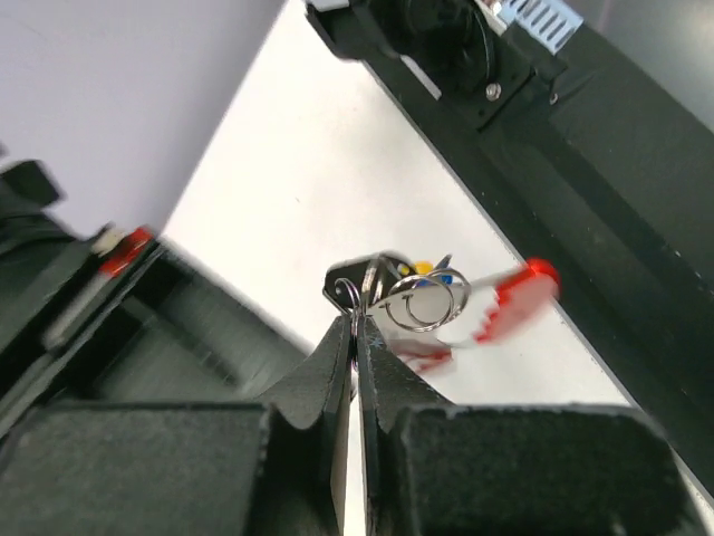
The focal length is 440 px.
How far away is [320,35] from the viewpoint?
0.356 meters

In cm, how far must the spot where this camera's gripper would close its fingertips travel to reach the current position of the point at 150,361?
7.2

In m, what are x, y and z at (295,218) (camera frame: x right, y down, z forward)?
(-0.086, -0.076, 0.590)

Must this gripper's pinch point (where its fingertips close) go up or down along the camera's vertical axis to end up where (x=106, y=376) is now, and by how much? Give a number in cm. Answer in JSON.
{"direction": "down", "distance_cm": 1.8}

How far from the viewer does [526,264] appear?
1.298 ft

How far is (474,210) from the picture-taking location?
0.425m

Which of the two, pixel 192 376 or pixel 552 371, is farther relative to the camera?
pixel 552 371

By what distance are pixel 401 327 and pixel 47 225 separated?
150 millimetres

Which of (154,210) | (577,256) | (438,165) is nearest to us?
(577,256)

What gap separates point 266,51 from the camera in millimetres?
618

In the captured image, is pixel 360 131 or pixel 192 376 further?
pixel 360 131

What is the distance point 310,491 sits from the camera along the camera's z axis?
0.055 meters

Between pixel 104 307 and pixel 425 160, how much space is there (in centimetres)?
37.1

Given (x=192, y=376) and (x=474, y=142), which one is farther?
(x=474, y=142)

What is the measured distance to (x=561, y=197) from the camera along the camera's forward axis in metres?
0.369

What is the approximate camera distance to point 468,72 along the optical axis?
407mm

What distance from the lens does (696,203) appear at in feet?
1.012

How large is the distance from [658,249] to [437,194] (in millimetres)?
201

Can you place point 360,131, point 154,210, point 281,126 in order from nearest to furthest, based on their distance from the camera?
point 360,131, point 281,126, point 154,210

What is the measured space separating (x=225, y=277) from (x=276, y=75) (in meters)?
0.312

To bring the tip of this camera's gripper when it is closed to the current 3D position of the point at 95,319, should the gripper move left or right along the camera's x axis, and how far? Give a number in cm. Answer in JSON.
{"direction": "left", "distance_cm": 8.6}

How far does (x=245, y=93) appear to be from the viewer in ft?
2.131

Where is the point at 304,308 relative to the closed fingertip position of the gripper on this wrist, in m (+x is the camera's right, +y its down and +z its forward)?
(-0.072, 0.028, 0.436)

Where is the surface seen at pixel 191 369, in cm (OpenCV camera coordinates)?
(-5.7, 3.2, 14.7)

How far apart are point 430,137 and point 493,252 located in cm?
13.8

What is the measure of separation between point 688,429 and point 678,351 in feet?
0.192

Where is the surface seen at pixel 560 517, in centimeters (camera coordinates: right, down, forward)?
(1.4, 1.6, 2.9)
